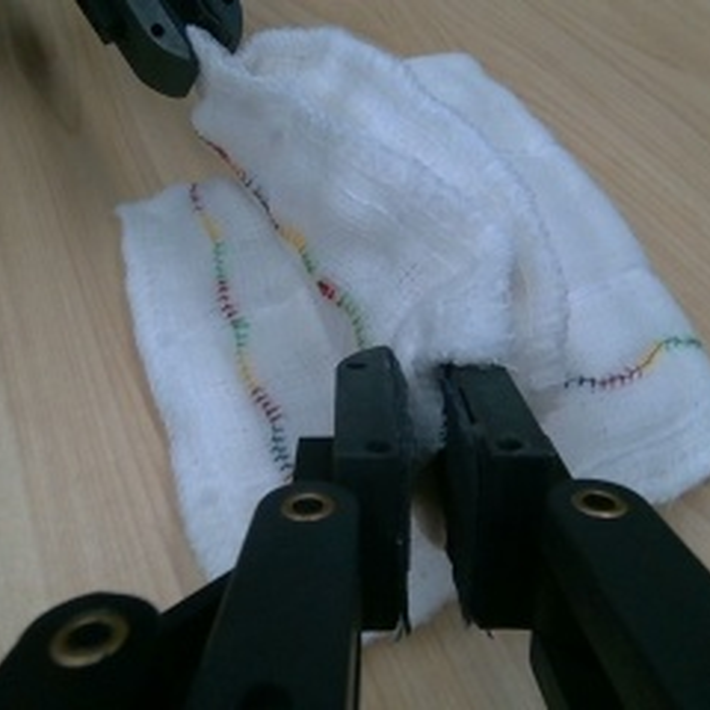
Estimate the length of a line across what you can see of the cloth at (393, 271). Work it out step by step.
Physical size ~ 13.7 cm
Opposite edges: (135, 314), (628, 232)
Apparent size = sqrt((628 - 135)**2 + (314 - 232)**2) = 500 px
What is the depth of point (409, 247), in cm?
11.9
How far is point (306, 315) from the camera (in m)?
0.182
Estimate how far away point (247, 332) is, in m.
0.181
